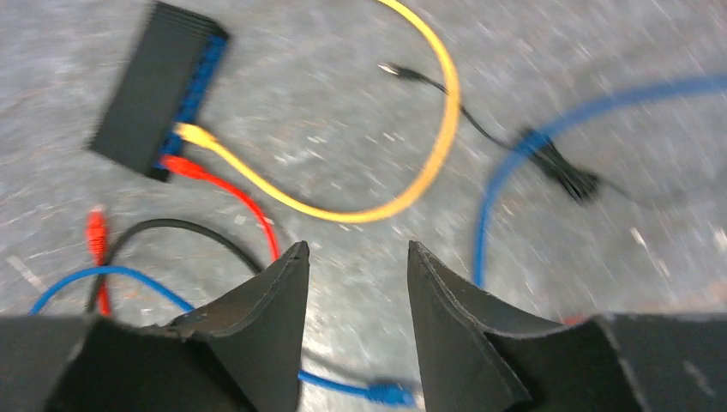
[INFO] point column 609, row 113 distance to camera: 25.9 cm.
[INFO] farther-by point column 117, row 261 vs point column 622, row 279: 7.3 cm.
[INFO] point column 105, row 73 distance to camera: 34.4 cm.
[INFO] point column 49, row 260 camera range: 33.2 cm.
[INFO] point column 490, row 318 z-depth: 7.5 cm.
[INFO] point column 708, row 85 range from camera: 25.0 cm.
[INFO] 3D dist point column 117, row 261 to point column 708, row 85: 47.0 cm.
